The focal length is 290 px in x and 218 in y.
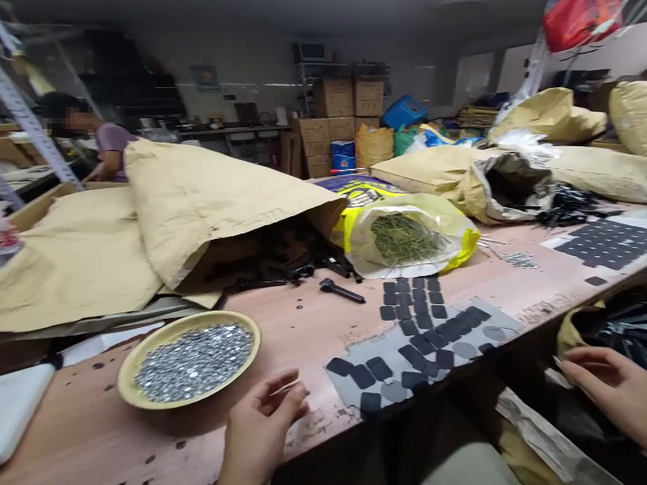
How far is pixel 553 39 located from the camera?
44.09 inches

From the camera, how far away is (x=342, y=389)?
0.41 metres

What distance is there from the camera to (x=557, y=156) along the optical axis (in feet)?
3.23

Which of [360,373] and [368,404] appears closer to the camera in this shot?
[368,404]

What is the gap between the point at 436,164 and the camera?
0.87 m

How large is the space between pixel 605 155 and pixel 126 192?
167.9 cm

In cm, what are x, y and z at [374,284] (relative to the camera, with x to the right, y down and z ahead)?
(11.1, 11.4, 61.1)

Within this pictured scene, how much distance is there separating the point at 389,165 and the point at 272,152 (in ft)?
10.52

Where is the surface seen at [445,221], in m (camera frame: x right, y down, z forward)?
(0.304, -0.070, 0.679)

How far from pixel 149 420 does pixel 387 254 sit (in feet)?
1.76

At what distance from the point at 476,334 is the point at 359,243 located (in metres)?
0.30

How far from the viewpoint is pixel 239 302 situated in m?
0.60

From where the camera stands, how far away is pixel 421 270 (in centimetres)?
63.9

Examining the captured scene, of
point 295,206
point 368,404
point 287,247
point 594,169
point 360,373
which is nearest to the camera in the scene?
point 368,404

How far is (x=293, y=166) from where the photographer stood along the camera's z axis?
9.438 ft

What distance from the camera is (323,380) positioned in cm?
42.8

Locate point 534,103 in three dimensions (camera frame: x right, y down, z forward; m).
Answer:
(0.992, -0.869, 1.178)

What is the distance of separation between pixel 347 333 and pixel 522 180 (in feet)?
3.27

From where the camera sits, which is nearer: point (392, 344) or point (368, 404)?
point (368, 404)

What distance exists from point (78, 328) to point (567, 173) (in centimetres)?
144.2

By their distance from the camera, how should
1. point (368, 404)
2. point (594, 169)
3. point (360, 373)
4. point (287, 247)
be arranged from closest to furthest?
point (368, 404) < point (360, 373) < point (287, 247) < point (594, 169)

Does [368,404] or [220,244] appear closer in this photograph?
[368,404]

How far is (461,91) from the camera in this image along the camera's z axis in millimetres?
4279
